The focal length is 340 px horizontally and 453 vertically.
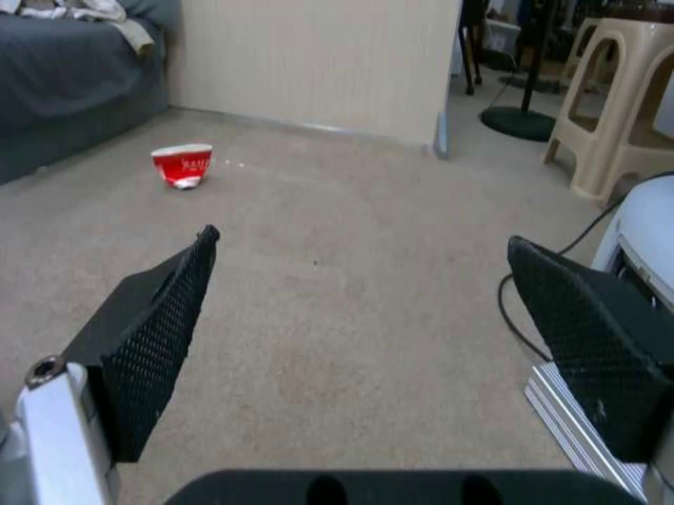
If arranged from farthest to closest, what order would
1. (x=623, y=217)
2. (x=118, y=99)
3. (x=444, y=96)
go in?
1. (x=444, y=96)
2. (x=118, y=99)
3. (x=623, y=217)

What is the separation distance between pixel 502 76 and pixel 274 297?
2959 millimetres

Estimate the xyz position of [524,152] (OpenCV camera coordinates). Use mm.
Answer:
(786, -326, 1430)

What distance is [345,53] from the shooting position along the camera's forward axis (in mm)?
1318

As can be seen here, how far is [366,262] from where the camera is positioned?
2.471 ft

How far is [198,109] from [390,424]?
4.611 feet

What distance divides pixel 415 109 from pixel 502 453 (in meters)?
1.111

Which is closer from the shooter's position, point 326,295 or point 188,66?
point 326,295

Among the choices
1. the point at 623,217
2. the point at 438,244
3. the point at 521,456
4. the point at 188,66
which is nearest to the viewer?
the point at 521,456

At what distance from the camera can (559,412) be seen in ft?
1.506

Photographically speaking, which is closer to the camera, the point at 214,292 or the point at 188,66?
the point at 214,292

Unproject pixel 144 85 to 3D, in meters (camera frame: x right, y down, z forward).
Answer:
(-0.721, -0.475, 1.262)

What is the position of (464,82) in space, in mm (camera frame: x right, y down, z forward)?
(961, -985, 2575)

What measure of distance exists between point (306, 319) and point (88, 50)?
0.988m

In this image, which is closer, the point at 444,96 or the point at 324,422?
the point at 324,422

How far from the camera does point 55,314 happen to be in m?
0.574

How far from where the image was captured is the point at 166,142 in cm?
121.5

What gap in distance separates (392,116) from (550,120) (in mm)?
899

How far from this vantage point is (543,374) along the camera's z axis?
1.624ft

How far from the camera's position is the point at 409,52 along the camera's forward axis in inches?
50.37

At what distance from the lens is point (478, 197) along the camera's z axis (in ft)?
3.460

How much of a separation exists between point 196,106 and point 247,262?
3.333 ft

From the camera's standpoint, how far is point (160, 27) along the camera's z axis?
1.300 m
